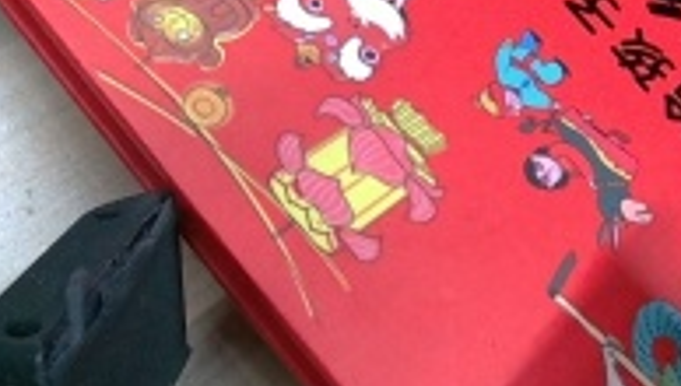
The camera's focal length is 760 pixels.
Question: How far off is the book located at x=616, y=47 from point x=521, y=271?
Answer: 4.7 centimeters

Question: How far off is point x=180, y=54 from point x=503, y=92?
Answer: 4.4 centimeters

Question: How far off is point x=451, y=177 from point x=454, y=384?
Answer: 2.6 centimeters

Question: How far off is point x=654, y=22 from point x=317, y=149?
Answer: 6.9 centimeters

